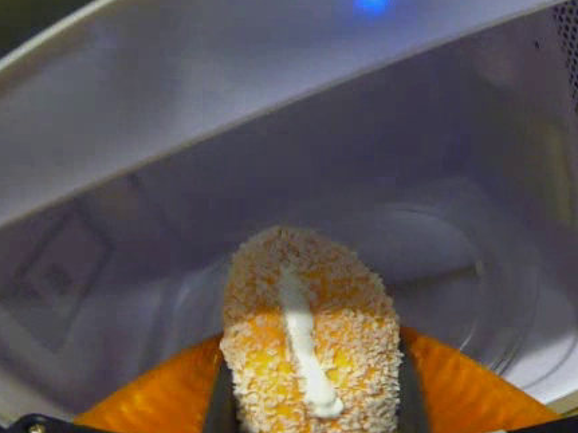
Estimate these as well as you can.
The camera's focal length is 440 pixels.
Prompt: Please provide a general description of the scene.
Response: The view looks into a pale, shiny compartment that resembles the inside of a microwave, with a faint circular shape on its floor. In the foreground is a golden item coated in pale flakes with a white stripe along its top, flanked by orange gripper fingers. A small blue glow is visible near the top of the image.

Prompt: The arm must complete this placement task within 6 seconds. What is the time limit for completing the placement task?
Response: 6 seconds

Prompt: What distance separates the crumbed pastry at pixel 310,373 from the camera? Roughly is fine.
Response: 104 mm

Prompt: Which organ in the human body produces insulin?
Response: The pancreas

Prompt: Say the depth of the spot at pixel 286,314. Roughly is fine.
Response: 110 mm

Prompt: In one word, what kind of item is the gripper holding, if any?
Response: Pastry

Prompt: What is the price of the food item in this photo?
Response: Cannot be determined from the photo.

